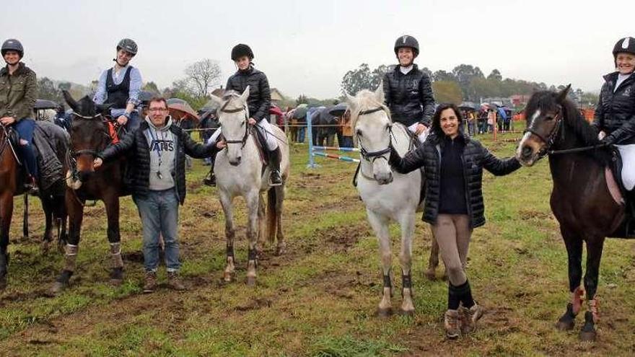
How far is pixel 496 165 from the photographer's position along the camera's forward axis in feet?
15.7

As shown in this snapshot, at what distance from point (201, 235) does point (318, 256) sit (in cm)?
255

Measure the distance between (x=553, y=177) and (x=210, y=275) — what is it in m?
4.43

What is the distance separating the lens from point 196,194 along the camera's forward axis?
42.5 feet

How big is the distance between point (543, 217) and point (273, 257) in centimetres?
530

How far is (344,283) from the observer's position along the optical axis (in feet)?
21.5

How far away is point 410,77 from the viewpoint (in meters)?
6.21

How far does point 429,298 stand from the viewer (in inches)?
231

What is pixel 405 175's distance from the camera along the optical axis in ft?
17.6

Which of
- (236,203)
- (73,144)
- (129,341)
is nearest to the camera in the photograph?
(129,341)

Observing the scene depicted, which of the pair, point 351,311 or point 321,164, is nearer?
point 351,311

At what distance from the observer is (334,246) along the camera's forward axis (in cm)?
835

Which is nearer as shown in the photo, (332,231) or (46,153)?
(46,153)

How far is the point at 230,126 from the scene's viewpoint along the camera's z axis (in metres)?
6.23

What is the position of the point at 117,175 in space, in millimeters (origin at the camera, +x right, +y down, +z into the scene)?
(-2451, -35, 6469)

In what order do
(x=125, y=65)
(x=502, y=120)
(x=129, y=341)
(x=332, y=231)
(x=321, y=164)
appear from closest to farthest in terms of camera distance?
(x=129, y=341), (x=125, y=65), (x=332, y=231), (x=321, y=164), (x=502, y=120)

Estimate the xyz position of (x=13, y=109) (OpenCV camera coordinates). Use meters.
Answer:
(-3.84, -0.87, 6.64)

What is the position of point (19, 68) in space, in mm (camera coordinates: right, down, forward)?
(-3802, -1401, 6727)

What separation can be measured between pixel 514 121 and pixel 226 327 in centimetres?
4457

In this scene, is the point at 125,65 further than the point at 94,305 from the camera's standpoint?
Yes

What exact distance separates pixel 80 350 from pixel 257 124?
12.2 feet

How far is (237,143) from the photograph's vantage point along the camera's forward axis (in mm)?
6195

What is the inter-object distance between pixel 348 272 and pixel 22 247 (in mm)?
5330
